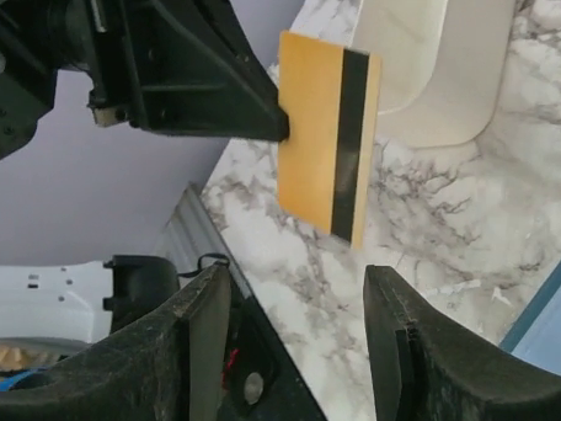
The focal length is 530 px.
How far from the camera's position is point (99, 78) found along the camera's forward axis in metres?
0.272

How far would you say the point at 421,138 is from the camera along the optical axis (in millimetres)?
411

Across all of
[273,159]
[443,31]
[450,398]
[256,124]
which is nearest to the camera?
[450,398]

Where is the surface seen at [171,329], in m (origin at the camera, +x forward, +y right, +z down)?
(0.097, -0.019, 0.021)

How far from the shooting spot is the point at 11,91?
330 millimetres

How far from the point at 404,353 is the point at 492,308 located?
0.955 feet

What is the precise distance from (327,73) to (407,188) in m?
0.258

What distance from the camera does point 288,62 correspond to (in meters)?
0.224

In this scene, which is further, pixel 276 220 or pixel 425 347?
pixel 276 220

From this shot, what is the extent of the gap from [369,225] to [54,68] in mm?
277

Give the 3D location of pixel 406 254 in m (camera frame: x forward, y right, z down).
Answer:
(0.427, 0.103, 0.035)

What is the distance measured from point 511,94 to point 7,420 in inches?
16.11

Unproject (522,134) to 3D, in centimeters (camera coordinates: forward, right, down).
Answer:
(37.0, 17.4, -5.4)

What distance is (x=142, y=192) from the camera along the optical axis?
0.803 meters

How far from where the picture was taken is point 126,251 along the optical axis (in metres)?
0.841

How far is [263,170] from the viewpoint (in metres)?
0.655

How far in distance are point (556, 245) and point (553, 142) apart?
0.240 ft

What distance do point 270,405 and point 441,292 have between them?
0.216 m

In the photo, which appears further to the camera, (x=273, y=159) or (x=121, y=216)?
(x=121, y=216)

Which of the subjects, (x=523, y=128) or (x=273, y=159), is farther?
(x=273, y=159)

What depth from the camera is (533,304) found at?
318mm

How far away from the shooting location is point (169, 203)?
32.66 inches

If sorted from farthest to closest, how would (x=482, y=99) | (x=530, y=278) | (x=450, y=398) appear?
(x=482, y=99) > (x=530, y=278) > (x=450, y=398)
